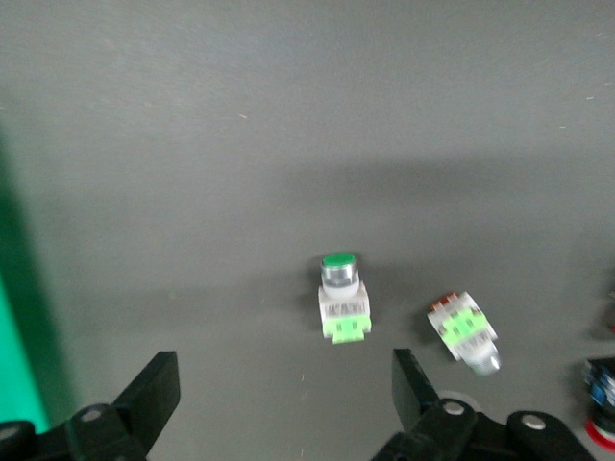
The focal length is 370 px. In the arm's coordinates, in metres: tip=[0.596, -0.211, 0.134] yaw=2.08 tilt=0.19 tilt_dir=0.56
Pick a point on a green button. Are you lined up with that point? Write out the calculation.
Green button: at (336, 259)
Where the gripper would land: (295, 266)
Gap right in the picture: about 0.031 m
Gap up in the picture: about 0.009 m
Picture right, in the arm's axes = (cos(yaw), sin(yaw)) = (cos(2.08), sin(2.08)) = (-0.487, 0.873)
Picture up, in the arm's axes = (-sin(yaw), cos(yaw)) = (-0.873, -0.487)
Move = gap right * picture right + gap up * picture up = 0.031 * (-0.487, 0.873) + 0.009 * (-0.873, -0.487) = (-0.023, 0.023) m
New position = tip + move = (0.596, -0.211) + (-0.023, 0.023) = (0.573, -0.188) m
Distance to move = sqrt((-0.023)^2 + 0.023^2) = 0.033 m
Lined up (within 0.02 m)? 0.033 >= 0.02, so no
